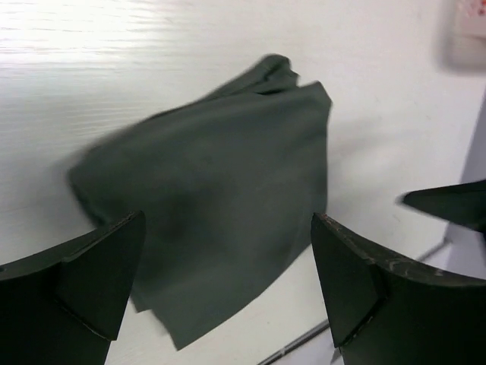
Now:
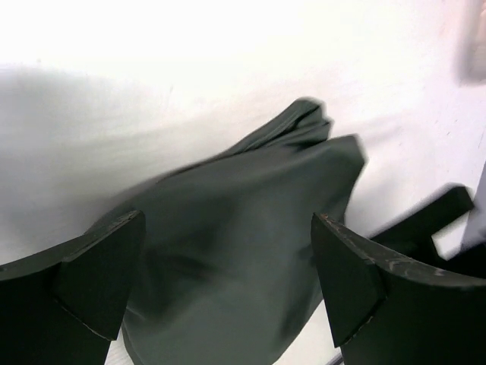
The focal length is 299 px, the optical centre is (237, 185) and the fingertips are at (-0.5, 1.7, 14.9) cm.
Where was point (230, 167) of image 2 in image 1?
[207, 111]
